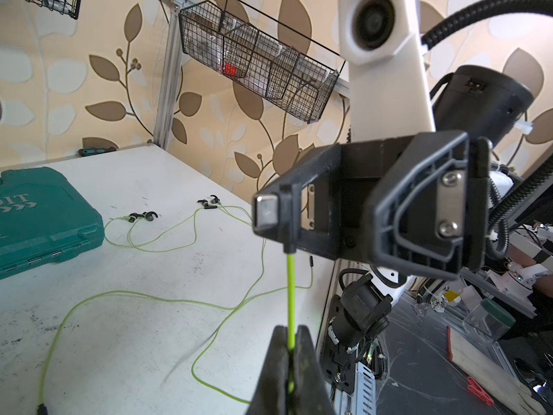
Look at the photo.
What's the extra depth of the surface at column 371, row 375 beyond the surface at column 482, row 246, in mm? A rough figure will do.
Roughly 327 mm.
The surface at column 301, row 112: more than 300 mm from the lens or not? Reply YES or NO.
YES.
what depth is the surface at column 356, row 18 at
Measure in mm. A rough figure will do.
Roughly 128 mm.
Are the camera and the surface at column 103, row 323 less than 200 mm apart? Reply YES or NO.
NO.
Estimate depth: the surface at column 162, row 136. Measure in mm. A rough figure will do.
Roughly 847 mm.
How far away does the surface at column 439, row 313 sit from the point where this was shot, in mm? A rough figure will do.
Roughly 691 mm.
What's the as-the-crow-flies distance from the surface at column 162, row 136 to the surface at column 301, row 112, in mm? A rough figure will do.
Roughly 524 mm.
